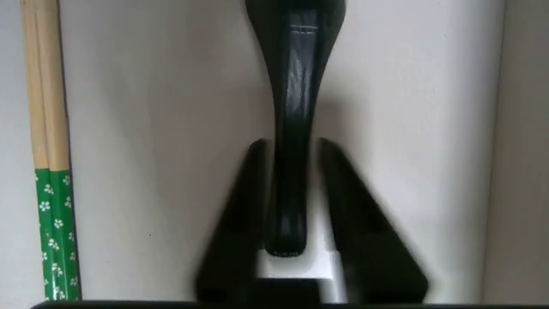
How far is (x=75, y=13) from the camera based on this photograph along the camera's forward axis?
4.90 inches

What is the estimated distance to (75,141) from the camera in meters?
0.134

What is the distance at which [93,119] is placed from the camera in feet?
0.440

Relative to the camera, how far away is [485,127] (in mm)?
155

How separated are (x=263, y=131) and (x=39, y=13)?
0.109 metres

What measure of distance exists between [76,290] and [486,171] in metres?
0.226

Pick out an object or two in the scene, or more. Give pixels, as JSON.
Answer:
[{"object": "spoon", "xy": [292, 112]}]

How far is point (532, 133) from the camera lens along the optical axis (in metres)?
0.136

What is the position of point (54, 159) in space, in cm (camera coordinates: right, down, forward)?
(-9.9, 0.2, 12.7)

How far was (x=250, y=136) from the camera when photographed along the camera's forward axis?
0.465 ft

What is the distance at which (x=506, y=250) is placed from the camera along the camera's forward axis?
0.151m

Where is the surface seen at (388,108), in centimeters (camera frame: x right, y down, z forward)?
(6.2, -2.5, 15.0)

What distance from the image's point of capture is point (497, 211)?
15.5 cm

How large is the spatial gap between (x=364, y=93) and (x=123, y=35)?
0.120m

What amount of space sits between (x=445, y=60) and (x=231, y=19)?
0.371 ft
